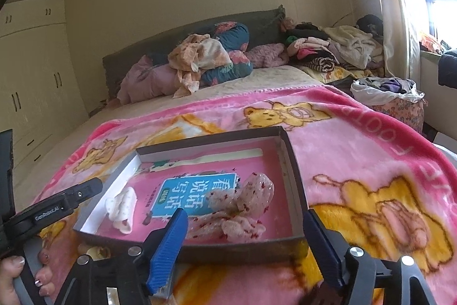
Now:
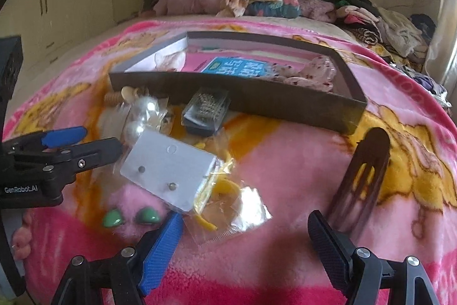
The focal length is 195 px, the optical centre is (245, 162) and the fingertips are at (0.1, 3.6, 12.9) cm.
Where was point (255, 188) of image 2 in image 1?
out of view
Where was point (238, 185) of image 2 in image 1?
out of view
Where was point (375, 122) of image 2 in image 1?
[336, 218]
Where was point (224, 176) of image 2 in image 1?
out of view
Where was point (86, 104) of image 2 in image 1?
[67, 251]
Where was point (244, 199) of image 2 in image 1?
out of view
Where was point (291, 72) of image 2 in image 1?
[228, 202]
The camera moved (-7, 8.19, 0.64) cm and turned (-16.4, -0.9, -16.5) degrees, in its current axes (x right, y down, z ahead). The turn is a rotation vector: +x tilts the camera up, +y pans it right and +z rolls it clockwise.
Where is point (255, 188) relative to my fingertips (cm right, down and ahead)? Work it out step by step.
In image 1: out of view, so can't triangulate
Estimated depth ~ 13.0 cm
Right of the camera = (x - centre x) * depth / focal length = (255 - 245) * 13.0 / 195 = 0.7 cm
Down from the camera = (y - centre y) * depth / focal length = (188 - 162) * 13.0 / 195 = 1.7 cm
From the fingertips = (right, down, depth) - fingertips = (0.7, 1.7, 13.0) - (0.1, 3.6, 12.9) = (0.6, -1.9, 0.1) cm
Is that point where the fingertips would close? no
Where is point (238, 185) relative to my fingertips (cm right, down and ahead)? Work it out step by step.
In image 1: out of view, so can't triangulate
Estimated depth ~ 12.9 cm
Right of the camera = (x - centre x) * depth / focal length = (238 - 245) * 12.9 / 195 = -0.5 cm
Down from the camera = (y - centre y) * depth / focal length = (185 - 162) * 12.9 / 195 = 1.5 cm
From the fingertips = (right, down, depth) - fingertips = (-0.5, 1.5, 12.9) - (0.1, 3.6, 12.9) = (-0.6, -2.1, 0.0) cm
Is that point where the fingertips would close? no
